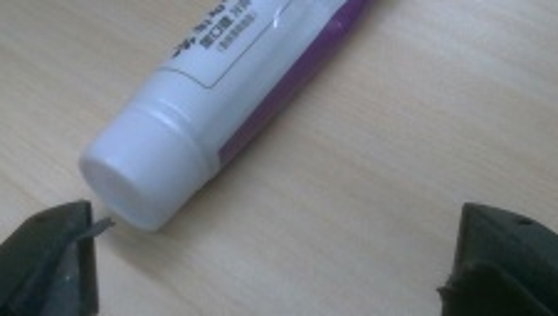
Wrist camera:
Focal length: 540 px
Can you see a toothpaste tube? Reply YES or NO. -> YES
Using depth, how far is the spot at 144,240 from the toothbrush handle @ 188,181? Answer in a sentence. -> The camera can't see the toothbrush handle from here.
